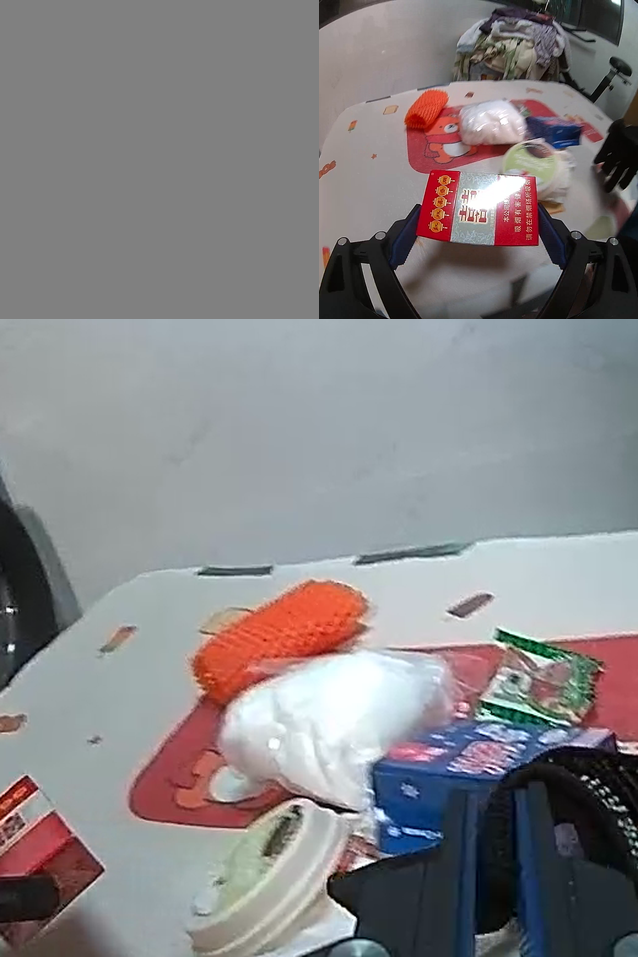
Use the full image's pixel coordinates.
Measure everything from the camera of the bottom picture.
farther from camera (the surface at 399,442 vs the surface at 600,597): the surface at 399,442
depth to the surface at 404,677: 14.9 in
viewer distance to the surface at 210,571: 30.6 in
distance from the surface at 573,912 to the surface at 404,677: 11.6 in
the surface at 33,843/the surface at 573,912 farther from lens: the surface at 33,843
range the surface at 210,571 to the surface at 600,597: 16.5 in
